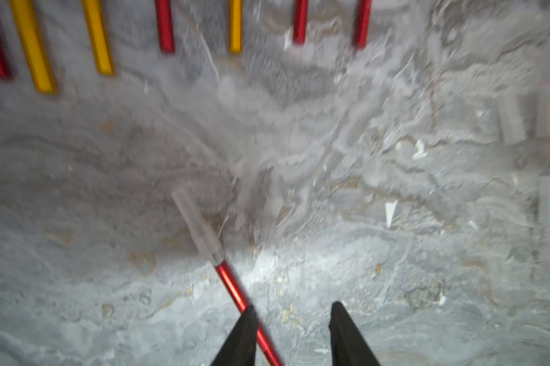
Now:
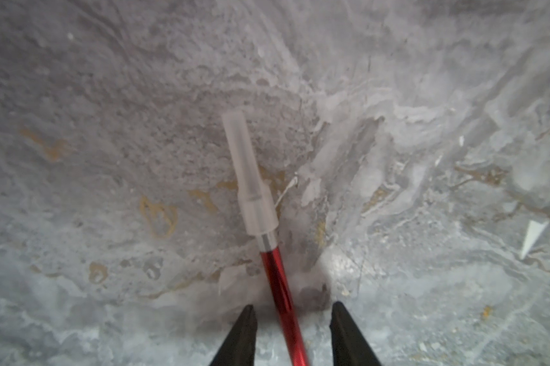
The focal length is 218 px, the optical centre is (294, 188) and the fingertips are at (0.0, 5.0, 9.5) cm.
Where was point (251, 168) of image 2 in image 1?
[195, 217]
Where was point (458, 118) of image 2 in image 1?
[318, 155]
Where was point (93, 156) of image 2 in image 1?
[94, 234]
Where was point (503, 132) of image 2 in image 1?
[349, 156]
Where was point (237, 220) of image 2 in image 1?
[195, 250]
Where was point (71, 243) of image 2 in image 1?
[86, 294]
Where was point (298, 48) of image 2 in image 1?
[210, 141]
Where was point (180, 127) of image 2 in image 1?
[148, 203]
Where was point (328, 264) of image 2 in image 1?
[263, 264]
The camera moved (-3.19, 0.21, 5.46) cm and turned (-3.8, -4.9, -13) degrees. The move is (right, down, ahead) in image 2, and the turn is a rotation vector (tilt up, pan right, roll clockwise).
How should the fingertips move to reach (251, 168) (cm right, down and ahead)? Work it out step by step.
Same point in image 1: (195, 217)
Lens distortion: small
Without the rotation = (195, 217) rotated by (3.8, 4.9, 13) degrees = (215, 182)
Disparity in x = 215 − 251 = -36 px
Pixels from centre = 215 − 294 = -79 px
Depth = (focal length × move right − pixels from centre × move ahead) / disparity = (218 × (-3.19) − (-79) × 5.46) / (-36) = (-695.42 − (-431.34)) / (-36) = -264.08 / (-36) = 7.3 cm
Right of the camera = (x − centre x) × depth / focal length = (251 − 294) × 7.3 / 218 = -1.4 cm
Down from the camera = (y − centre y) × depth / focal length = (168 − 188) × 7.3 / 218 = -0.7 cm
Offset = (right, down, depth) − fingertips = (-1.4, -0.7, 7.3) − (0.0, 5.0, 9.5) = (-1.4, -5.7, -2.2) cm
Would closing now pinch that exact spot? no
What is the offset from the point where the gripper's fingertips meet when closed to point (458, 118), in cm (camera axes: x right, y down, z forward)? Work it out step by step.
Same point in image 1: (318, 155)
Lens distortion: small
Without the rotation = (318, 155) rotated by (3.8, 4.9, 13) degrees = (346, 148)
Disparity in x = 346 − 458 = -112 px
Pixels from centre = 346 − 294 = 52 px
Depth = (focal length × move right − pixels from centre × move ahead) / disparity = (218 × (-3.19) − 52 × 5.46) / (-112) = (-695.42 − 283.92) / (-112) = -979.34 / (-112) = 8.7 cm
Right of the camera = (x − centre x) × depth / focal length = (458 − 294) × 8.7 / 218 = 6.5 cm
Down from the camera = (y − centre y) × depth / focal length = (118 − 188) × 8.7 / 218 = -2.8 cm
Offset = (right, down, depth) − fingertips = (6.5, -2.8, 8.7) − (0.0, 5.0, 9.5) = (6.5, -7.8, -0.8) cm
Would closing now pinch that exact spot? no
